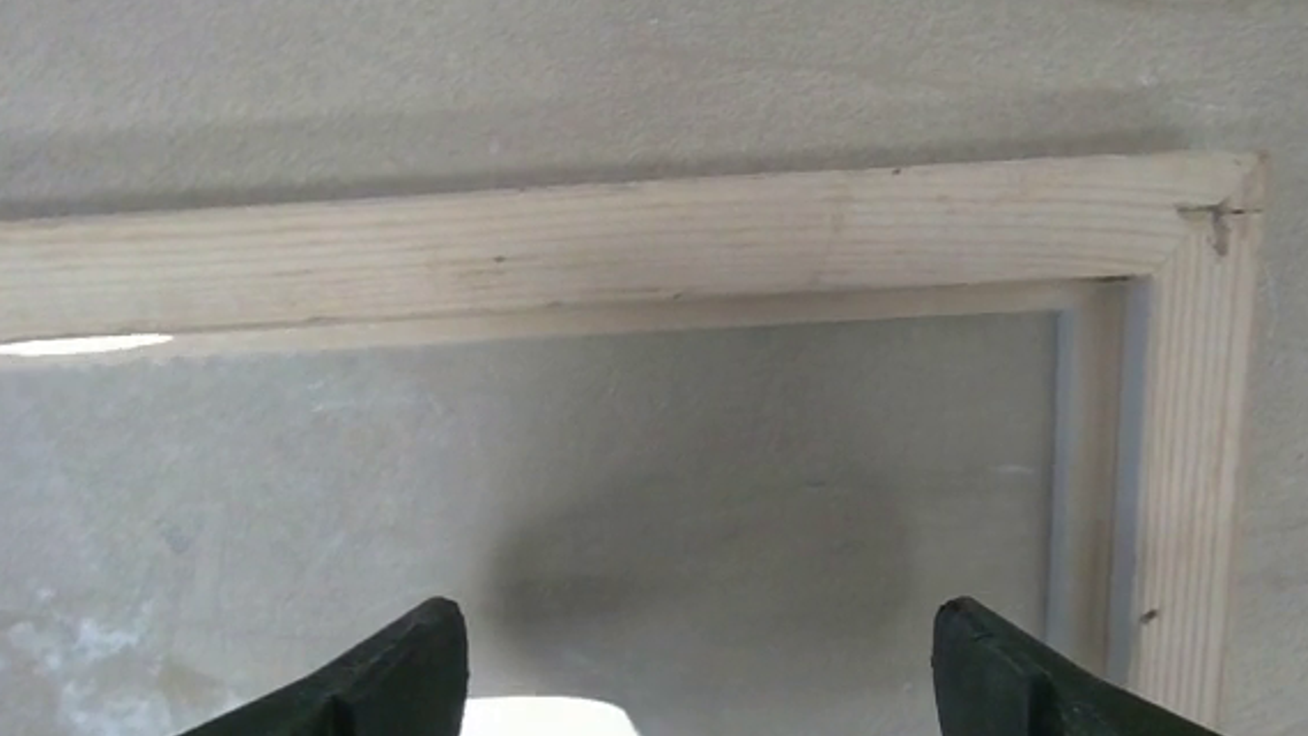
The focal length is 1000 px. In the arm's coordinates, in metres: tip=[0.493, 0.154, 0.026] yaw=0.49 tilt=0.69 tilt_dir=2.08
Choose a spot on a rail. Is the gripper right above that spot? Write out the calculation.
Rail: at (408, 249)
Where the gripper would land: (701, 597)
Offset right in the image ≈ -0.042 m
Offset up in the image ≈ 0.054 m
Image right, in the arm's axes = (cos(yaw), sin(yaw)) = (cos(0.49), sin(0.49)) = (0.882, 0.471)
Image up, in the arm's axes = (-sin(yaw), cos(yaw)) = (-0.471, 0.882)
Move = offset right · image right + offset up · image up = -0.042 · (0.882, 0.471) + 0.054 · (-0.471, 0.882) = (-0.062, 0.028) m
Target = tip + move = (0.493, 0.154) + (-0.062, 0.028) = (0.431, 0.182) m
Distance to move = √((-0.062)² + 0.028²) = 0.068 m
Lined up (within 0.02 m)? 0.068 ≥ 0.02, so no
